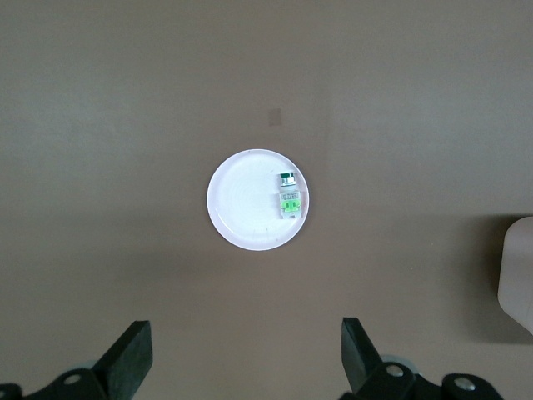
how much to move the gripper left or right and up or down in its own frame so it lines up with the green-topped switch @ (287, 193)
Right by 4.3 centimetres, up by 4.4 centimetres.
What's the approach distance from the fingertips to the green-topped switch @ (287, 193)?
41.5 centimetres.
